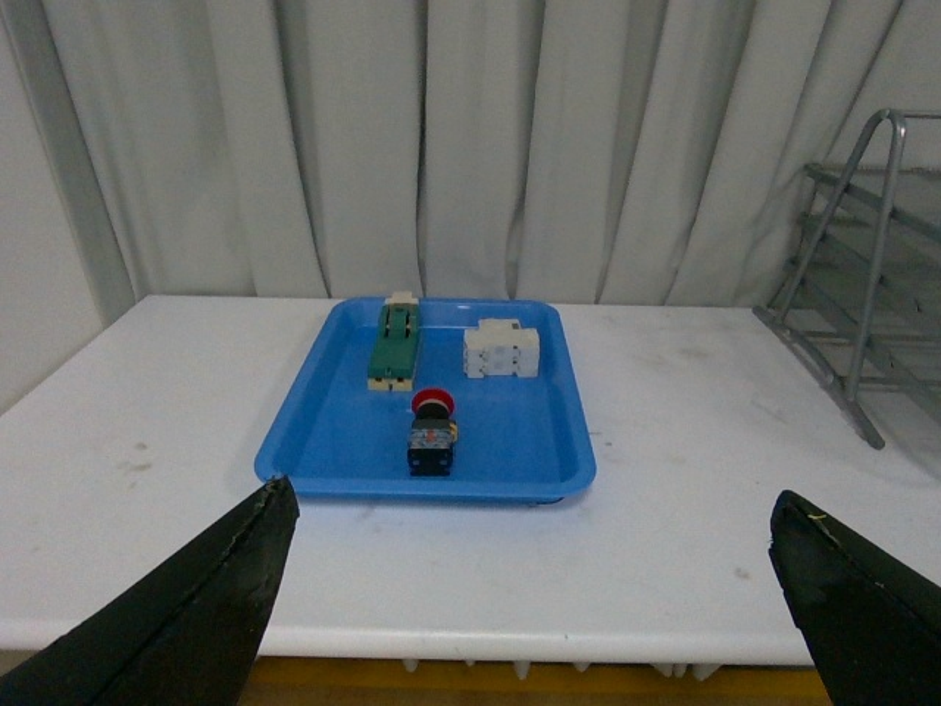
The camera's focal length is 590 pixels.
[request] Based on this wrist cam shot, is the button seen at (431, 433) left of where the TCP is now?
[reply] Yes.
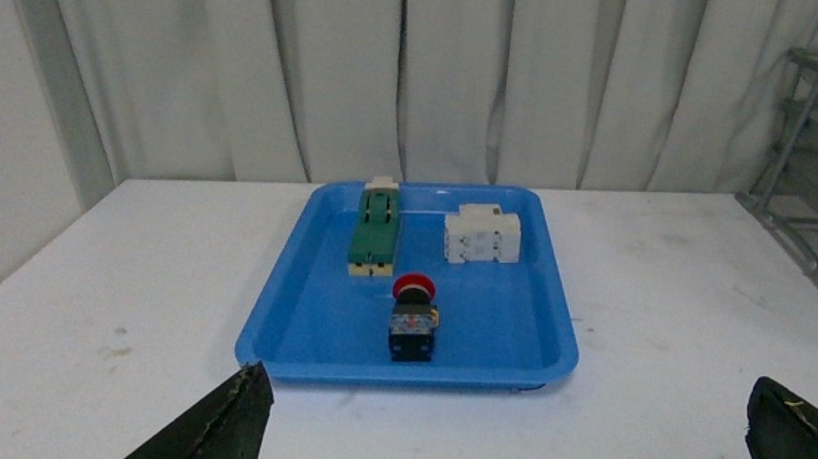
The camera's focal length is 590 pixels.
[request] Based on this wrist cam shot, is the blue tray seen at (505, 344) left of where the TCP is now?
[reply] No.
